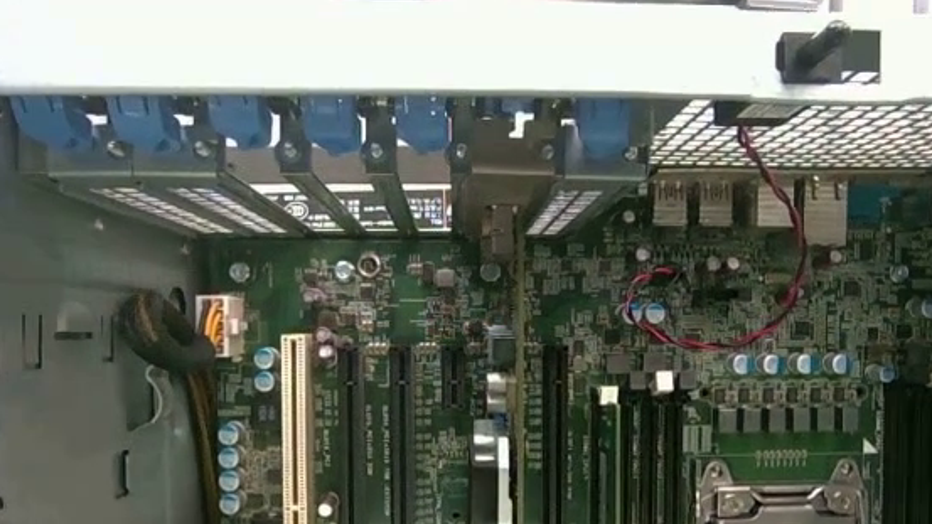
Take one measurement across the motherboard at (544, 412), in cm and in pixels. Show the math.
True size ≈ 27.6 cm
Edges: (217, 394), (885, 431)
Size in pixels = sqrt((885 - 217)^2 + (431 - 394)^2) = 669 px
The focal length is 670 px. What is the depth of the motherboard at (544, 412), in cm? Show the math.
Depth = focal length * true size / size in pixels = 670 * 27.6 / 669 = 27.6 cm
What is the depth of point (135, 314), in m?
0.202
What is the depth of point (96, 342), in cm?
19.2
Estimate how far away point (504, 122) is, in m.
0.153
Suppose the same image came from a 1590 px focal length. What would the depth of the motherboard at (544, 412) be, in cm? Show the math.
Depth = focal length * true size / size in pixels = 1590 * 27.6 / 669 = 65.6 cm
